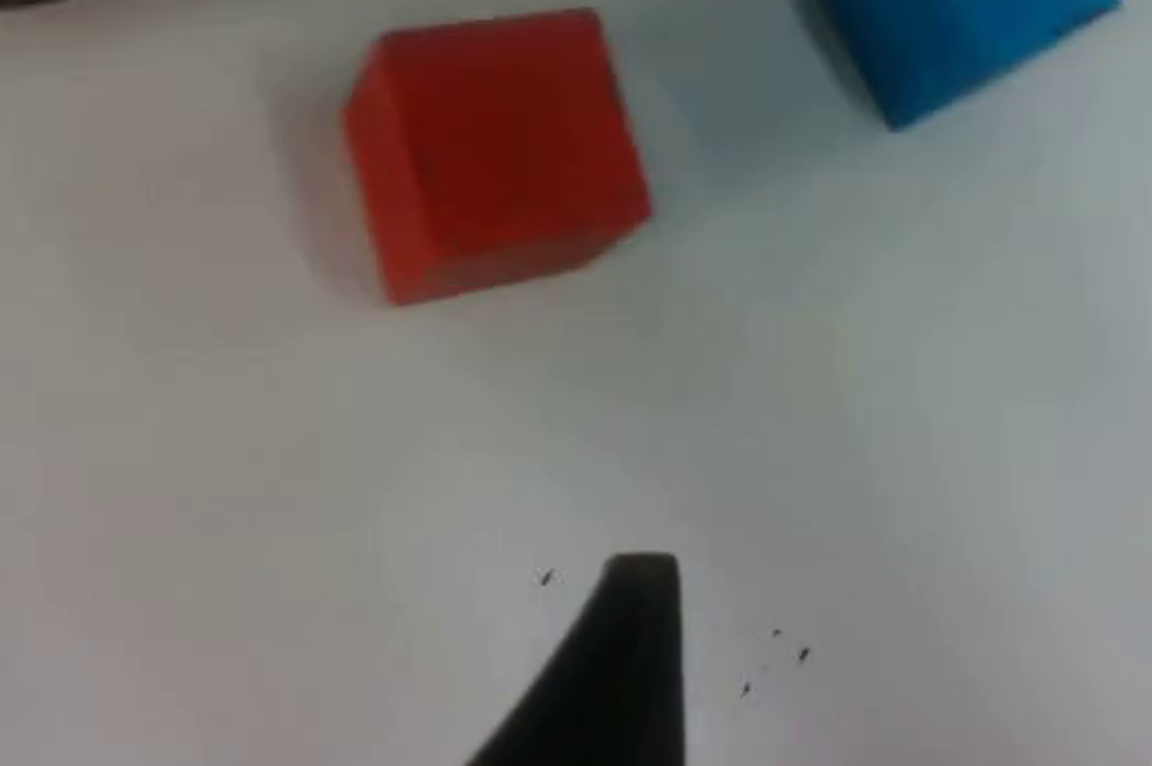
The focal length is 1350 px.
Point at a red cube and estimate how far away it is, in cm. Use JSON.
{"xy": [487, 128], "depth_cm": 28.0}
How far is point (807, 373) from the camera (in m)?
0.351
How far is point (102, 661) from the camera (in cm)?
27.2
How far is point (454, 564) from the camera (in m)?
0.303
